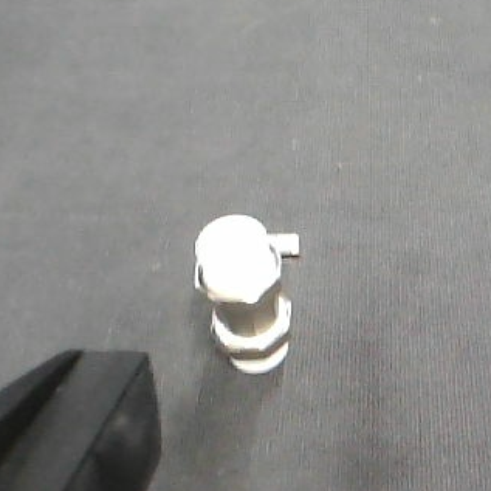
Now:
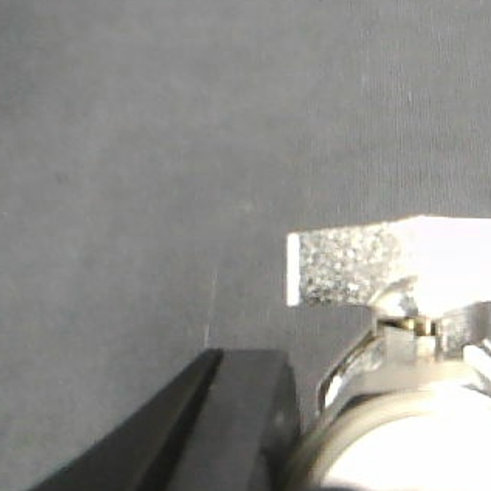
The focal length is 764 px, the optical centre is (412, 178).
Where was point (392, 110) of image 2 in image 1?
[320, 178]
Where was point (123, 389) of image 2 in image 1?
out of view
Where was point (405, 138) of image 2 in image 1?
[330, 207]
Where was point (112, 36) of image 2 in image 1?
[34, 81]
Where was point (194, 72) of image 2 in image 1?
[116, 123]
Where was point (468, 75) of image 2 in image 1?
[401, 149]
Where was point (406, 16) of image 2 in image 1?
[344, 87]
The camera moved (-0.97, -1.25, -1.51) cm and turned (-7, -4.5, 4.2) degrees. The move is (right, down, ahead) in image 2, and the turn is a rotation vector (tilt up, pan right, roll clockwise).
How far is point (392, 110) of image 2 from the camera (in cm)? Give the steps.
In image 1: (320, 178)
Lens distortion: small
Corrected for the turn = (320, 178) rotated by (7, 4.5, -4.2) degrees = (377, 89)
Shift in y = 89 − 110 = -21 px
Pixels from centre = 89 − 178 = -89 px
Depth = (focal length × move down − pixels from centre × move ahead) / shift = (764 × (-1.25) − (-89) × (-1.51)) / (-21) = (-955 − 134.39) / (-21) = -1089.39 / (-21) = 51.9 cm
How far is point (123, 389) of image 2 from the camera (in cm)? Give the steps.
In image 1: out of view, so can't triangulate
Depth ≈ 41.5 cm
